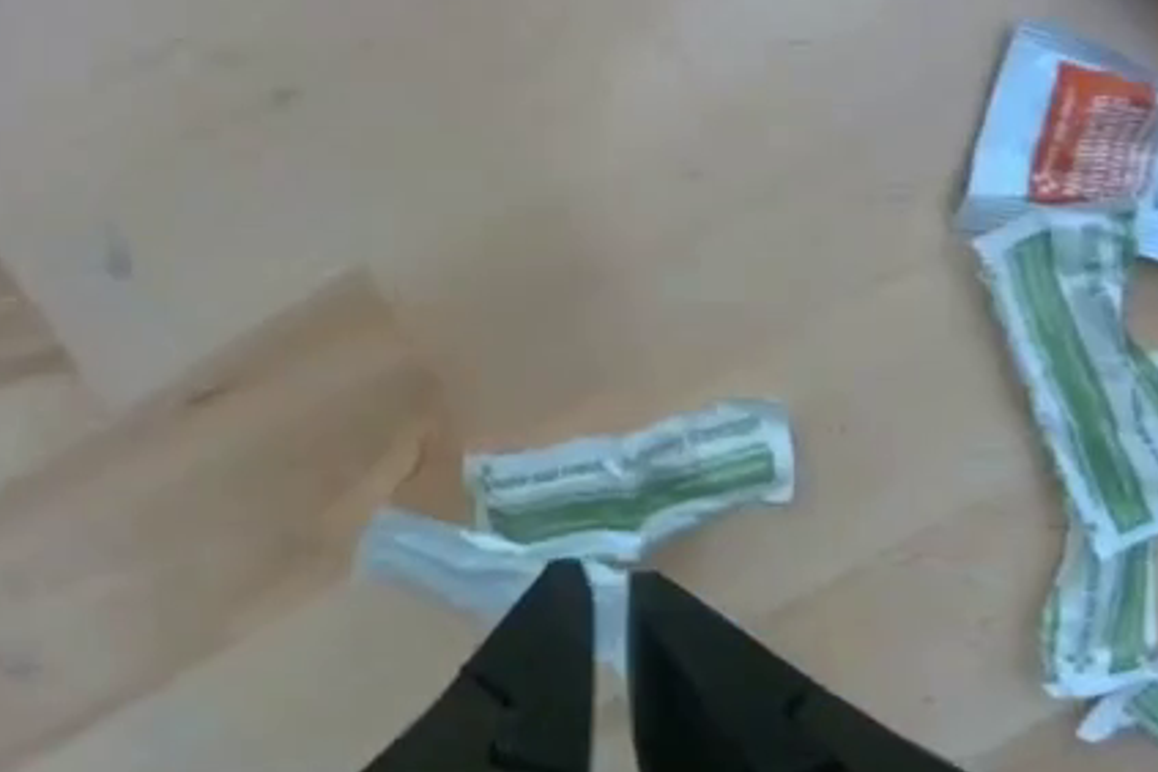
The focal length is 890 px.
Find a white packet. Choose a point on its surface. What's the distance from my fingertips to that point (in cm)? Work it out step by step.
Where the fingertips would meet: at (616, 606), depth ≈ 11.0 cm
White packet: at (595, 496), depth ≈ 14.8 cm
Ahead = object depth - fingertip depth = 14.8 - 11.0 = 3.8 cm
Right of the fingertips ≈ 0.0 cm
Down from the fingertips ≈ -1.2 cm
Straight-line distance = sqrt(ahead^2 + right^2 + down^2) = sqrt(3.8^2 + 0.0^2 + (-1.2)^2) = 4.0 cm
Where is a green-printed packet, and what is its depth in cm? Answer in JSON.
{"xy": [1142, 474], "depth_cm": 15.0}
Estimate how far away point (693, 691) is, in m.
0.074
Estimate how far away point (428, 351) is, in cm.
14.4
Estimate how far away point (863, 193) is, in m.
0.139
